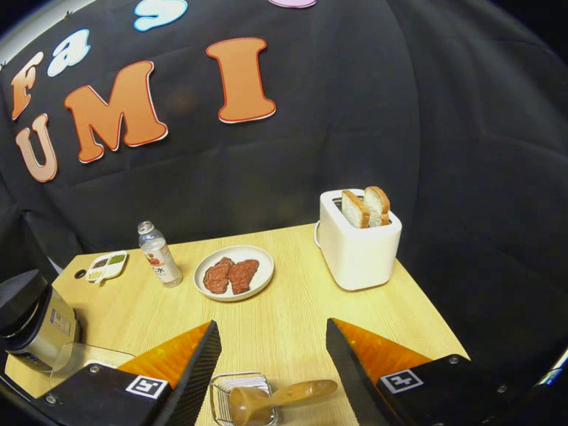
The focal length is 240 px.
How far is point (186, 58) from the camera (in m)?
0.499
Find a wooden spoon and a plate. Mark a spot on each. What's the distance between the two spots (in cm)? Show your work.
Wooden spoon: at (310, 390), depth: about 13.7 cm
Plate: at (237, 252), depth: about 62.3 cm
Offset in the image plane: about 12.2 cm
Depth offset = 62.3 - 13.7 = 48.6 cm
Total distance = sqrt(offset in the image plane^2 + depth offset^2) = sqrt(12.2^2 + 48.6^2) = 50.1 cm
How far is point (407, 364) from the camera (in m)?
0.074
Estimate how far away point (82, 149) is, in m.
0.597
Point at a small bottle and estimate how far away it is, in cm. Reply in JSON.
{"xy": [151, 241], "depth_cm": 49.8}
